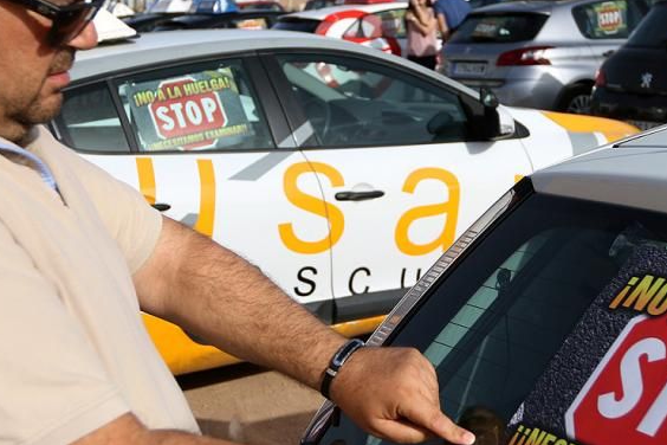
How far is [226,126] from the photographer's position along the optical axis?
5.08 meters

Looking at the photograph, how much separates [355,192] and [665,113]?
4.86m

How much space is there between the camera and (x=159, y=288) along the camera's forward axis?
6.80ft

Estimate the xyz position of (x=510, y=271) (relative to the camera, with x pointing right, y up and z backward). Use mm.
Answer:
(294, -81, -1976)

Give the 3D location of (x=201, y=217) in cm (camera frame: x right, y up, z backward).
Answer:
(-53, 2, -487)

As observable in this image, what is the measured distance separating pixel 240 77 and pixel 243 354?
10.6 ft

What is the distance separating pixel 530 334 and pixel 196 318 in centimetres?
58

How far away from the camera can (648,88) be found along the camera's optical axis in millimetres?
9387

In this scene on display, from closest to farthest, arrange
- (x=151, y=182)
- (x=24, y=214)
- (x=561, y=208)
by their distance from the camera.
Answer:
(x=24, y=214) < (x=561, y=208) < (x=151, y=182)

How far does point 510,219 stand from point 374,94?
359cm

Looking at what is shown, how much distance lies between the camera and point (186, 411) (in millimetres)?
1639

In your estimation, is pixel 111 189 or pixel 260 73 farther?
pixel 260 73

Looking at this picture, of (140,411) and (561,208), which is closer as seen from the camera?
(140,411)

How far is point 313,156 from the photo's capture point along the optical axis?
5138 mm

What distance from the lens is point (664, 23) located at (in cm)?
957

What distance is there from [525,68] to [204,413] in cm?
762

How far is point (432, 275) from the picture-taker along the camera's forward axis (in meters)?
2.12

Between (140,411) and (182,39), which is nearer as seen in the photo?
(140,411)

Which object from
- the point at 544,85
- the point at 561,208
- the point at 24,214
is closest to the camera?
the point at 24,214

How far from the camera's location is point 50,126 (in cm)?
478

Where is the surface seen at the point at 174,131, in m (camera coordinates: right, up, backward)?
(-0.66, 0.37, -4.99)

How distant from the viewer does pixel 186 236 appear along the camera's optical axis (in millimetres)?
2097

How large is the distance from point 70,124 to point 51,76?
11.0 ft
